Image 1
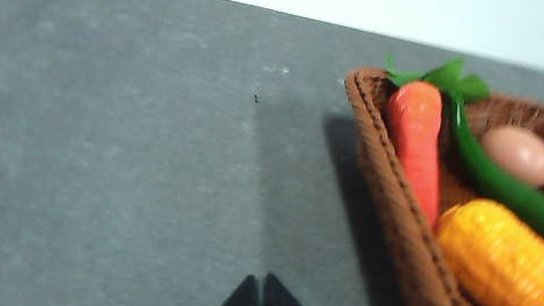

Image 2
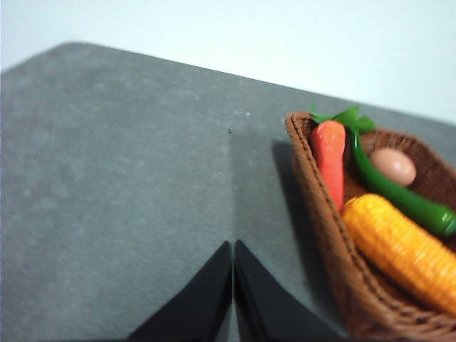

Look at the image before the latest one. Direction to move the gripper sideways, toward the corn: right.
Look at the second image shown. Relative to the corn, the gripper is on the left.
